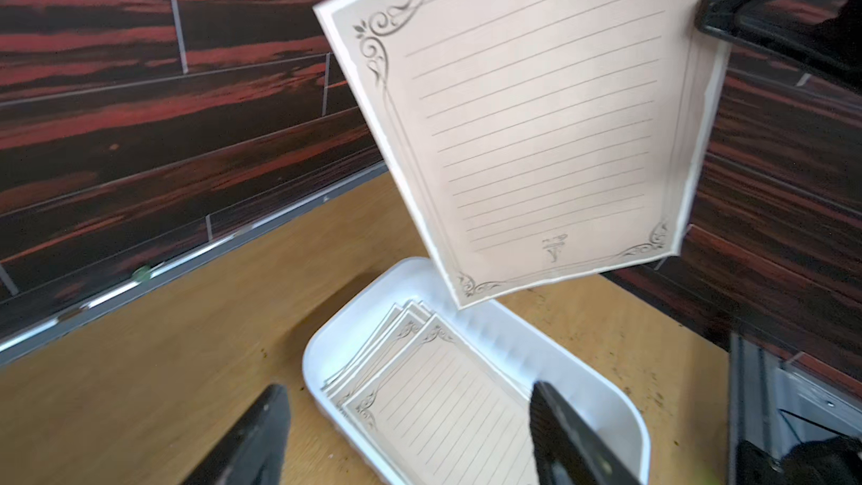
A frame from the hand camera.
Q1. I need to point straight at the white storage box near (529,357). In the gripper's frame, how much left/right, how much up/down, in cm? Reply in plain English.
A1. The in-plane displacement from the gripper axis to the white storage box near (529,357) amounts to 17.0 cm to the right and 30.5 cm down.

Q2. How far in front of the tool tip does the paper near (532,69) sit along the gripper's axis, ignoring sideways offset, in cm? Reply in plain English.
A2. About 13.3 cm along the axis.

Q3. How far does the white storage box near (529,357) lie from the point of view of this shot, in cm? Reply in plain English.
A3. Its depth is about 47.6 cm.

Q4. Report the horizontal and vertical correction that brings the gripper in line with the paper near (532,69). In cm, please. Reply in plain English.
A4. Move 6.9 cm to the right and 5.9 cm up to align with the paper near (532,69).

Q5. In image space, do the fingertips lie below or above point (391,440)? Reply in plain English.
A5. The fingertips appear above point (391,440) in the shot.

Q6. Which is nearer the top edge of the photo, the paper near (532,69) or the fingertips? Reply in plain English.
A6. The paper near (532,69) is nearer the top of the photo than the fingertips.

